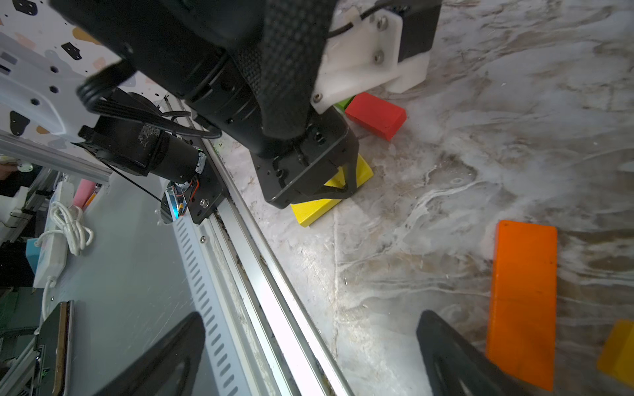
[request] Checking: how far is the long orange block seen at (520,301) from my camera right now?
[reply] 13.9 centimetres
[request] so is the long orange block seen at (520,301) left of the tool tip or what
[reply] No
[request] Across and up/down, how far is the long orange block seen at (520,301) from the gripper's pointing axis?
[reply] Right 13.0 centimetres, down 2.9 centimetres
